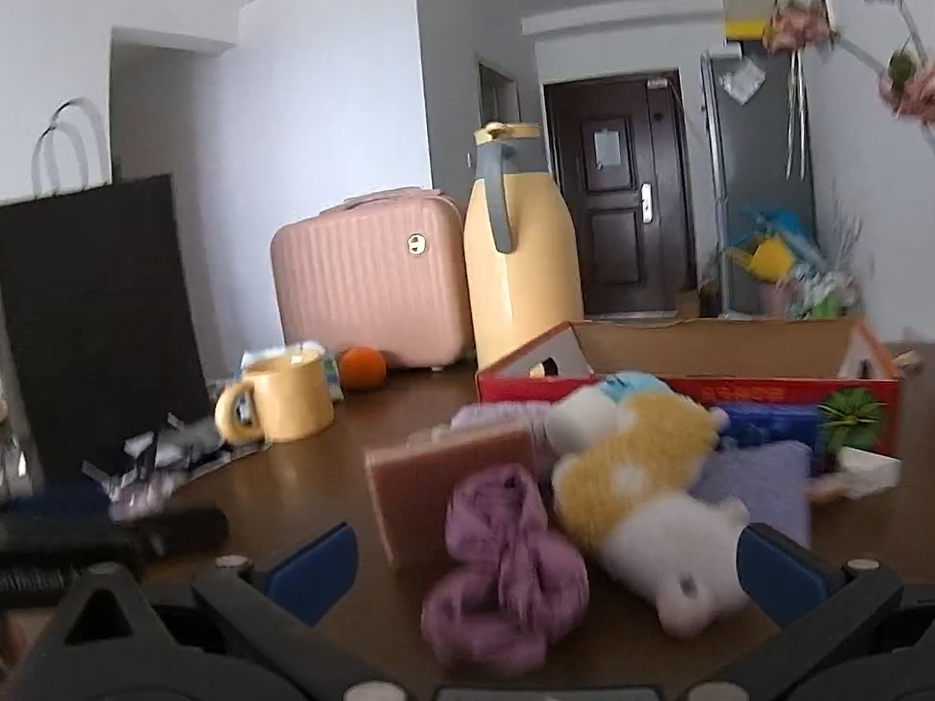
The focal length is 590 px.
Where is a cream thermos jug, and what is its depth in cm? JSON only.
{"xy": [519, 228], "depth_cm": 64.4}
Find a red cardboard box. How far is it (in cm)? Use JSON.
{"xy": [829, 363], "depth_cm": 56.3}
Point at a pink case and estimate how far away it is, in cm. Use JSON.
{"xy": [371, 271], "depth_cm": 75.0}
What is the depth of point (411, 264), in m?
0.735
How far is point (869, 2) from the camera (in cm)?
128.2
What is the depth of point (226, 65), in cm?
294.4
